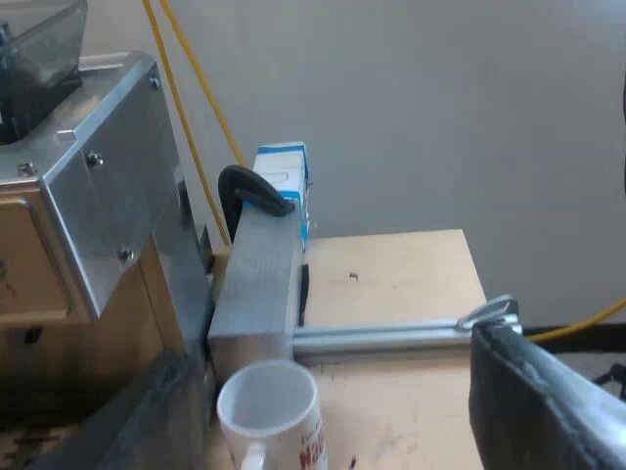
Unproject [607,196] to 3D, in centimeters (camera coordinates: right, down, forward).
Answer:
(67.8, -11.7, 143.1)

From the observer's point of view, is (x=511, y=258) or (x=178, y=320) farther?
(x=511, y=258)

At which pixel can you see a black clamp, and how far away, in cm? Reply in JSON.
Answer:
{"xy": [254, 191], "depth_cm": 76.8}

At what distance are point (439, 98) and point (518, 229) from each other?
0.405 meters

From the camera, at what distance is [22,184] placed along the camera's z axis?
0.328 m

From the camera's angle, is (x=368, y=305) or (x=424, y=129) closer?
(x=368, y=305)

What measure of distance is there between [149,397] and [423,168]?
53.15 inches

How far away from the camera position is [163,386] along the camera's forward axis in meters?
0.094

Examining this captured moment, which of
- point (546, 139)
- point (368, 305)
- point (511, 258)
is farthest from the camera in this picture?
point (511, 258)

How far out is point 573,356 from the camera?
1.812 m

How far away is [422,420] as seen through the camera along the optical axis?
57.0 cm

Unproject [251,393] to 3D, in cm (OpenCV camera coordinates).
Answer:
(-6.1, 12.9, 52.3)

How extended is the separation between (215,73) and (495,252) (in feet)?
2.640

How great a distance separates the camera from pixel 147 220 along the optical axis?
0.465 meters

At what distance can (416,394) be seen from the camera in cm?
59.9

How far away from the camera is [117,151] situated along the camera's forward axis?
0.424m

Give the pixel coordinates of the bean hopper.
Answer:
(40, 49)

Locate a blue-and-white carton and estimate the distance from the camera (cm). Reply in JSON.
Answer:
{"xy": [284, 186], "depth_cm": 80.5}

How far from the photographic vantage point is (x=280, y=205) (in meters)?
0.758

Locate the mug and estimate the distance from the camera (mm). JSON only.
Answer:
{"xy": [268, 412], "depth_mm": 537}

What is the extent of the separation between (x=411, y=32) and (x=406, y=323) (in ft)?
2.561
